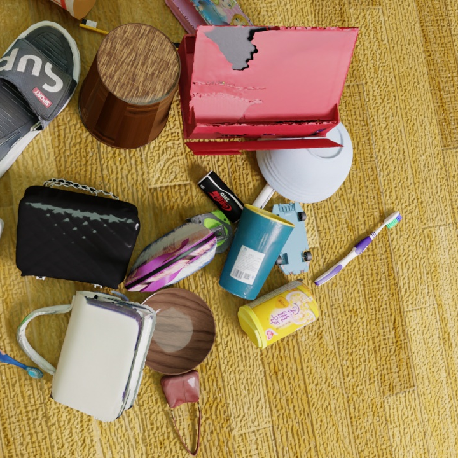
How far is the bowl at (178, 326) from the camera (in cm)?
82.3
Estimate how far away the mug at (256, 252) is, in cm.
83.1
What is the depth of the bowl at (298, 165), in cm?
86.4
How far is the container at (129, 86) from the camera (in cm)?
76.8
